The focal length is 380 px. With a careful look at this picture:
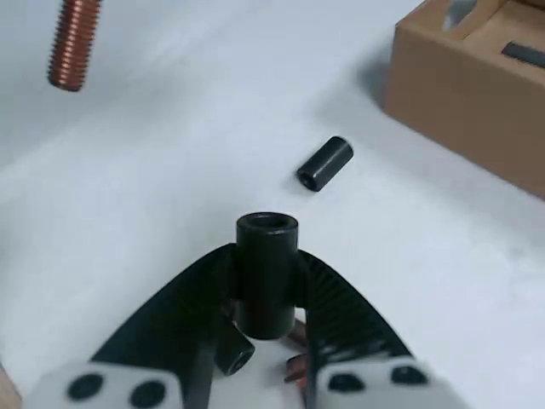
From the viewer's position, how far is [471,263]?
19.6 centimetres

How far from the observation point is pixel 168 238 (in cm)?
21.4

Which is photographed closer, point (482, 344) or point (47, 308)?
point (482, 344)

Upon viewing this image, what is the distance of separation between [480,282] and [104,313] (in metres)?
0.187

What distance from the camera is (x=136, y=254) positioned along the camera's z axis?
0.688 feet

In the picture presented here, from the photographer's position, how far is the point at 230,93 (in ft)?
0.930

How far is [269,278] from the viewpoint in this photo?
11.5 cm

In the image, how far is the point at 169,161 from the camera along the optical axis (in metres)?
0.248

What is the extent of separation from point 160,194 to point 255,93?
0.105m

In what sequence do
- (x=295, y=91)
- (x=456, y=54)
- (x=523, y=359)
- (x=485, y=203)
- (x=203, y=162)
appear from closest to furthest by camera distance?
(x=523, y=359), (x=456, y=54), (x=485, y=203), (x=203, y=162), (x=295, y=91)

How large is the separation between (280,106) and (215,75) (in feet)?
0.210

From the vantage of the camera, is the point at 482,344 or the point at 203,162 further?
the point at 203,162

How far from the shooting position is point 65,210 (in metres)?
0.229

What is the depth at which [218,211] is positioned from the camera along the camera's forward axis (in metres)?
0.223

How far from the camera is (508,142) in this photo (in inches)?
8.11

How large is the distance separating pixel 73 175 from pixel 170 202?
2.79 inches

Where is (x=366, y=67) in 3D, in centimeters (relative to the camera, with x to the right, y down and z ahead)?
(6.6, -10.4, 29.2)

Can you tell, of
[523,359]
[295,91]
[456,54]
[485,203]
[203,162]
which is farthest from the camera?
[295,91]

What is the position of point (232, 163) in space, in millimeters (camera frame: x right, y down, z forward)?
(-30, -26, 244)

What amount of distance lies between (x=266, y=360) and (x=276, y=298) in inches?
2.74

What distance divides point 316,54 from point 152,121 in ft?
0.450

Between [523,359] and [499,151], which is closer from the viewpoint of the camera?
[523,359]

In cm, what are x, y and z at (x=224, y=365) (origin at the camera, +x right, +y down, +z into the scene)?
(-2.3, 6.6, 15.8)
